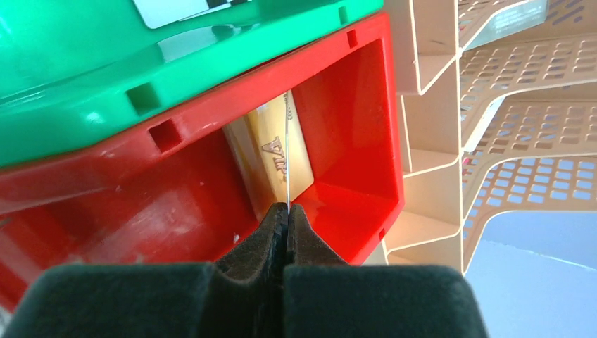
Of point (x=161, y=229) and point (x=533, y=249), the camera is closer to point (x=161, y=229).
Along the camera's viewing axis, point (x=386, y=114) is 166 mm out.
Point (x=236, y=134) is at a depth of 176 mm.
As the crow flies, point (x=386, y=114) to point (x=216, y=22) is 102 mm.
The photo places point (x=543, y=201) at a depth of 373 mm.
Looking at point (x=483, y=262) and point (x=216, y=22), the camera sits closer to point (x=216, y=22).
